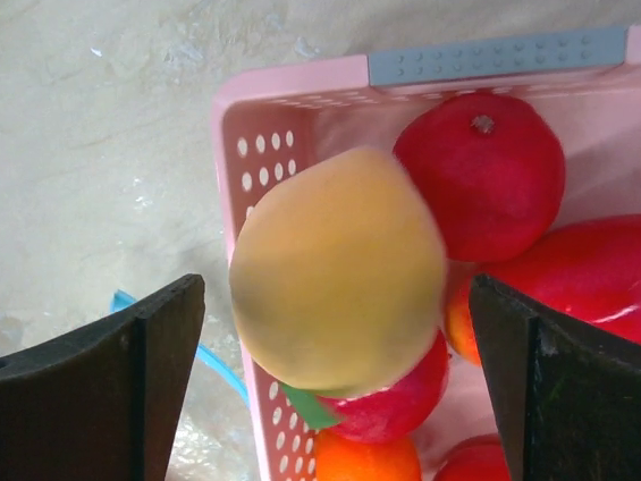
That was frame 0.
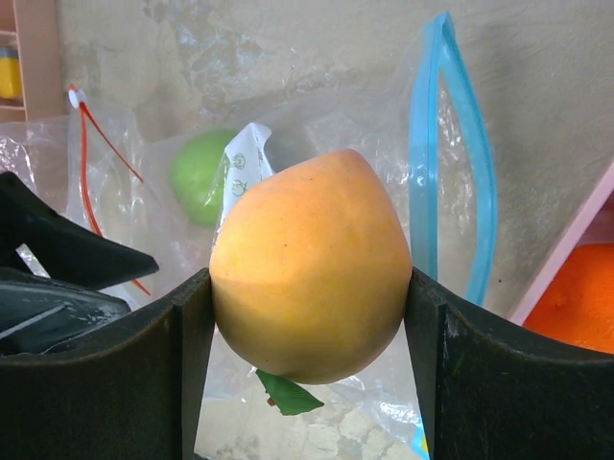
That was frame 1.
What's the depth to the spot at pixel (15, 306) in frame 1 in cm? I'd say 20.6 centimeters.
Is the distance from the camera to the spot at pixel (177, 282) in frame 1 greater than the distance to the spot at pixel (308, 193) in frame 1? Yes.
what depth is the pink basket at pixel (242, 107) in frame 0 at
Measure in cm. 17.8 centimeters from the camera.
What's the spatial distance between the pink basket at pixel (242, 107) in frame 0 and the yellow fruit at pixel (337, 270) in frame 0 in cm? It comes to 7.9 centimeters.
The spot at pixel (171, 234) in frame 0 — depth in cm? 30.1 centimeters or so.
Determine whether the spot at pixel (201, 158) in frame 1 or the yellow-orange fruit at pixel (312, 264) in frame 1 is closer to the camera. the yellow-orange fruit at pixel (312, 264) in frame 1
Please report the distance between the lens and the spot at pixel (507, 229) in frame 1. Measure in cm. It's roughly 24.8 centimeters from the lens.
